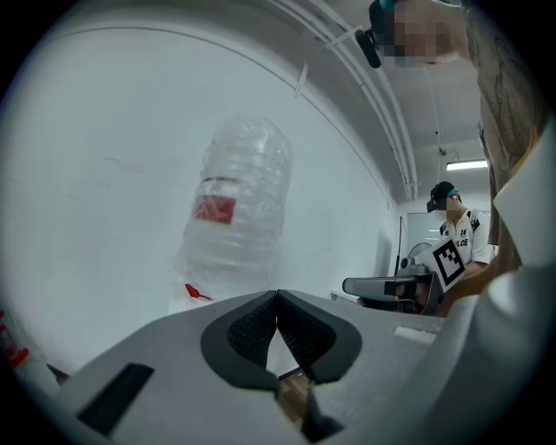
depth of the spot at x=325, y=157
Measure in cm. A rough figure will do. 92 cm from the camera.
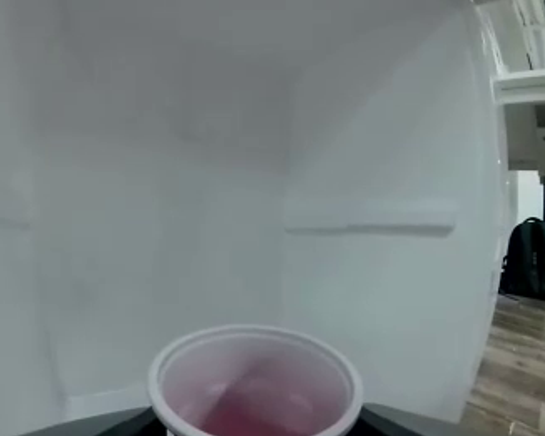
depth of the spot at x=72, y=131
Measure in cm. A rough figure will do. 13 cm from the camera.
